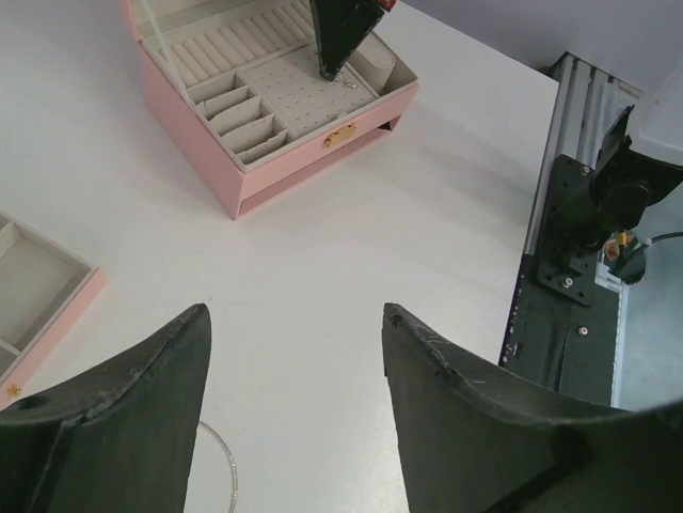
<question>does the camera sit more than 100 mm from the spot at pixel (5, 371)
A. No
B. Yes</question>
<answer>B. Yes</answer>
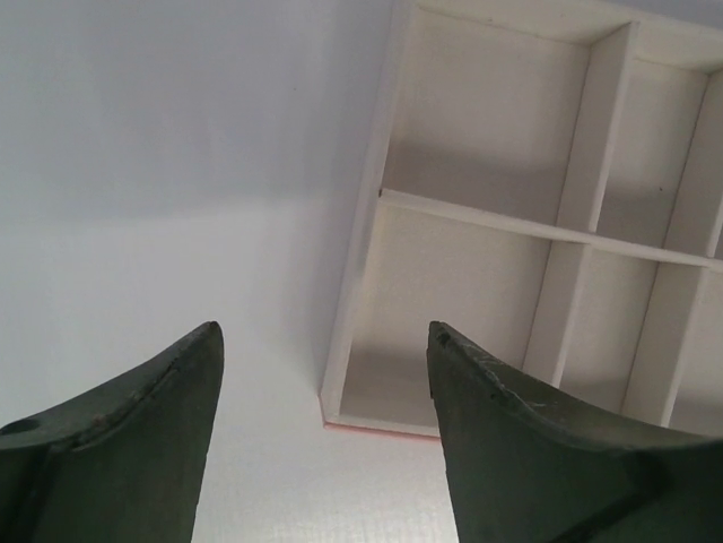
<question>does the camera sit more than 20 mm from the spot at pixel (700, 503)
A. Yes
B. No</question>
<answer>A. Yes</answer>
